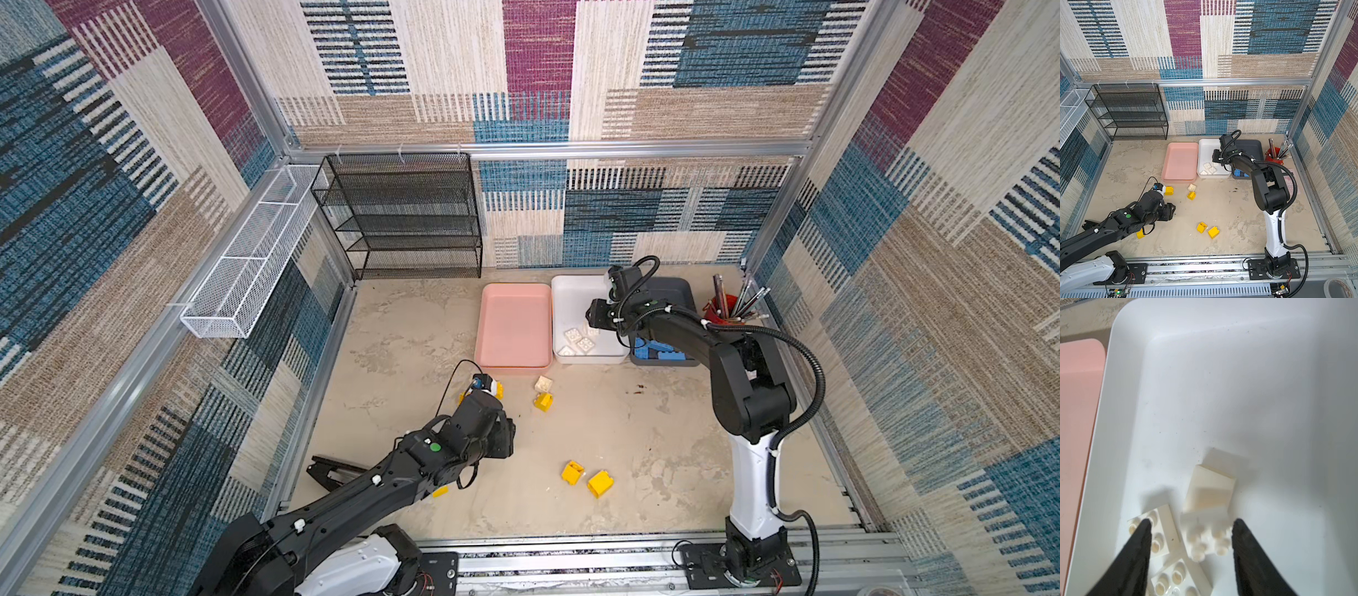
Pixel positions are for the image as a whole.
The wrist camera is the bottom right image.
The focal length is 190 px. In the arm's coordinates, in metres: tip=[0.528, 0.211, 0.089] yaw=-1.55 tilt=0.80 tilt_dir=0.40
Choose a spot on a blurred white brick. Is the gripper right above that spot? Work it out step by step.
Blurred white brick: pixel (1205, 534)
Going straight down, the gripper lands at: (1213, 518)
Offset right in the picture ~ -0.007 m
Offset up in the picture ~ -0.011 m
Picture right, in the arm's axes = (cos(yaw), sin(yaw)) = (cos(-1.55), sin(-1.55)) = (0.021, -1.000)
Picture up, in the arm's axes = (-sin(yaw), cos(yaw)) = (1.000, 0.021)
Move = offset right * picture right + offset up * picture up = -0.007 * (0.021, -1.000) + (-0.011) * (1.000, 0.021) = (-0.011, 0.007) m
Goal = tip + move = (0.528, 0.211) + (-0.011, 0.007) = (0.517, 0.218) m
Distance to move = sqrt((-0.011)**2 + 0.007**2) = 0.013 m
Lined up (within 0.02 m)? 0.013 < 0.02, so yes
